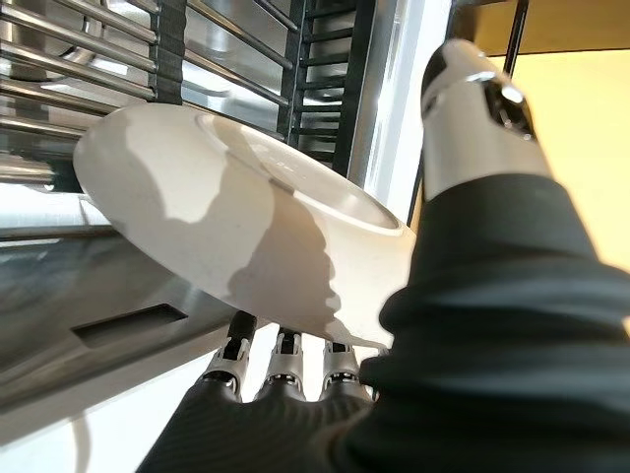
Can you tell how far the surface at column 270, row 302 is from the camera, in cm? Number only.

8.6

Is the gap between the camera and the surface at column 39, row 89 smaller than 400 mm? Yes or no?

Yes

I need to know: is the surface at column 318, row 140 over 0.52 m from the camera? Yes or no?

No

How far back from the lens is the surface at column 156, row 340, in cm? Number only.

13.7

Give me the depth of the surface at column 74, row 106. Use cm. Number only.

15.7

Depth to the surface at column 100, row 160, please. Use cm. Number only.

9.5

